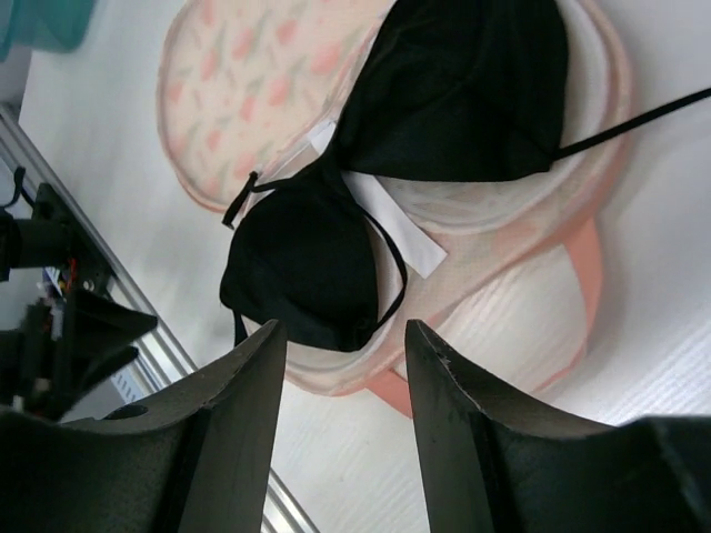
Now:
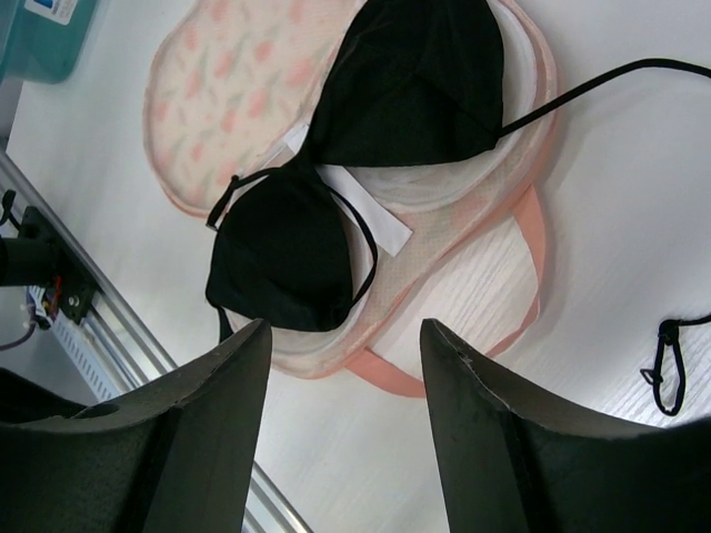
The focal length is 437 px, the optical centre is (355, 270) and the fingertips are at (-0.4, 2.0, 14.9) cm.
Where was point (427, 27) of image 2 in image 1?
[481, 27]
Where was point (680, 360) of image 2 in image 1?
out of view
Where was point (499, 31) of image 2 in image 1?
[565, 33]
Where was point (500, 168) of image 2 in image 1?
[554, 194]
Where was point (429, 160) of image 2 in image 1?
[472, 178]
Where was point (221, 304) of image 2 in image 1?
[237, 309]
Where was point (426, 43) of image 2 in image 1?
[479, 48]
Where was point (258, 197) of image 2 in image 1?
[276, 203]
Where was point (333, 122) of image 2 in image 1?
[364, 126]
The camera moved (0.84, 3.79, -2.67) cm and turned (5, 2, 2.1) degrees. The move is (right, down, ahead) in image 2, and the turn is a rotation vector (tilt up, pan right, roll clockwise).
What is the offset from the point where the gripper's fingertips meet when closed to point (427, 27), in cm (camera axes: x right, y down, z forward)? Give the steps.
In image 1: (481, 27)
Lens distortion: small
Corrected for the turn = (481, 27) rotated by (-5, -2, -2.1) degrees = (452, 73)
Parallax in y = 73 - 27 = 46 px
Pixels from centre = 73 - 270 = -197 px
Depth = (focal length * move down - pixels from centre * move ahead) / parallax = (437 * 3.79 - (-197) * (-2.67)) / 46 = (1656.23 - 525.99) / 46 = 1130.24 / 46 = 24.6 cm
Right of the camera ≈ 4.1 cm
Down from the camera ≈ -13.9 cm
From the fingertips = (right, down, depth) - fingertips = (4.1, -13.9, 24.6) - (-0.4, 2.0, 14.9) = (4.5, -15.9, 9.7) cm
Between the fingers? no
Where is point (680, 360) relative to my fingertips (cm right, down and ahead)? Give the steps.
In image 1: out of view, so can't triangulate
Depth ≈ 23.3 cm
Right of the camera ≈ 17.6 cm
Down from the camera ≈ 4.9 cm
From the fingertips = (right, down, depth) - fingertips = (17.6, 4.9, 23.3) - (-0.4, 2.0, 14.9) = (18.0, 2.9, 8.4) cm
Between the fingers? no
